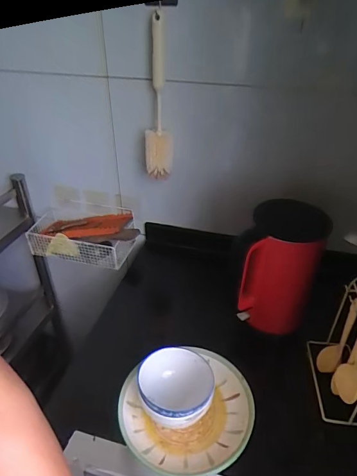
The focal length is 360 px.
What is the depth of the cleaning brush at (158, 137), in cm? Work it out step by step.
Opposite edges: (158, 8), (158, 178)
Real span across the line of sight ≈ 35.3 cm
Span in the image = 178 - 8 = 170 px
Distance = focal length × real span / span in the image = 360 × 35.3 / 170 = 74.8 cm
